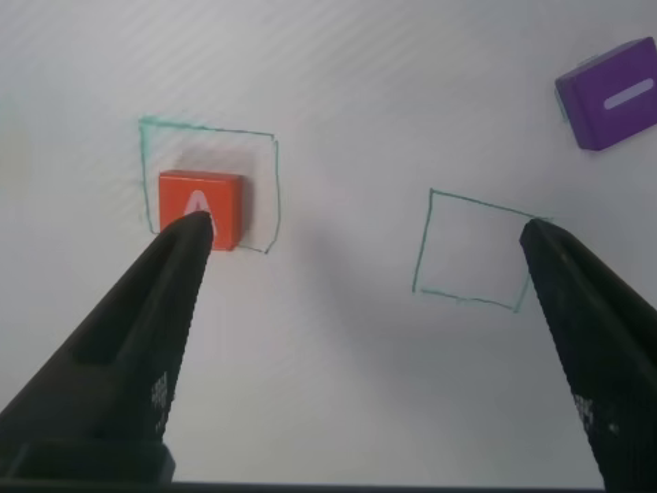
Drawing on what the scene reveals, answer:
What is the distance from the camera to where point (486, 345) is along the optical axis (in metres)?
0.204

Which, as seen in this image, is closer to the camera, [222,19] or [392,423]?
[222,19]

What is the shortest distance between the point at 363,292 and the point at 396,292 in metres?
0.015

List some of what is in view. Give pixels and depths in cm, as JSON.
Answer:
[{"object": "bare teal square", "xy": [472, 249], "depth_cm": 19.2}]

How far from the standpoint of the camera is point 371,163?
18.3cm

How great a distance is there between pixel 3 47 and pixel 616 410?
9.24 inches

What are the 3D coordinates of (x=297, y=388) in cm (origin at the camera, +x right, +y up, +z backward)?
(-1.5, -6.8, -21.4)

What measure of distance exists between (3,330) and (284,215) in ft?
0.486

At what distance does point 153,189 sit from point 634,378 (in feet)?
0.581

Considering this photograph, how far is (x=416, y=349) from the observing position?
0.675ft

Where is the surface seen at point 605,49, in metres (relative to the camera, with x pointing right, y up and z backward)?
(0.106, 0.075, -0.168)

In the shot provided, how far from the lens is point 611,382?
0.088 meters

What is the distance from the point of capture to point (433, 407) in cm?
21.4

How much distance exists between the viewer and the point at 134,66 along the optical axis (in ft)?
0.578

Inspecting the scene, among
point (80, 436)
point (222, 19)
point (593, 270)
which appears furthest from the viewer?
point (222, 19)

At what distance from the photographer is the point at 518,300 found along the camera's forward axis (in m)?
0.198

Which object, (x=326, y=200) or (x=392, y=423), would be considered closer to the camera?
(x=326, y=200)

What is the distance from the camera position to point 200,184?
0.569ft
